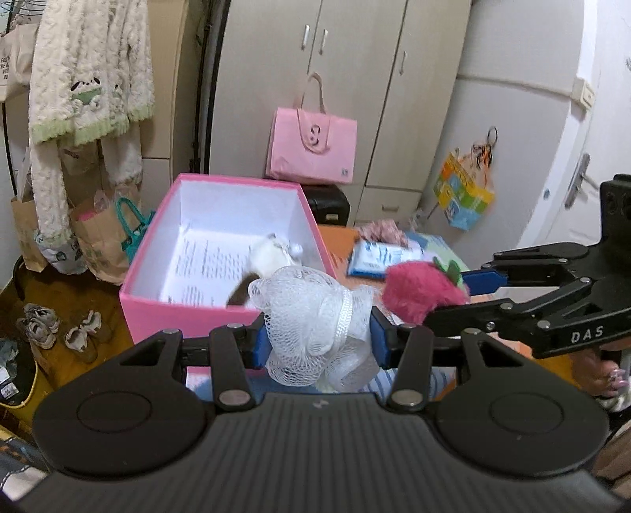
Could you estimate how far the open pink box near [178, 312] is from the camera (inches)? 8.5 in.
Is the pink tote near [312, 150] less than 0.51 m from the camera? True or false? False.
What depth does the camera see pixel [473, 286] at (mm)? 194 mm.
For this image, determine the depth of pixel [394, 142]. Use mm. 1239 mm.
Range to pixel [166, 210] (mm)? 357 mm.
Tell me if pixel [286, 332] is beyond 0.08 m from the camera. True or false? True.
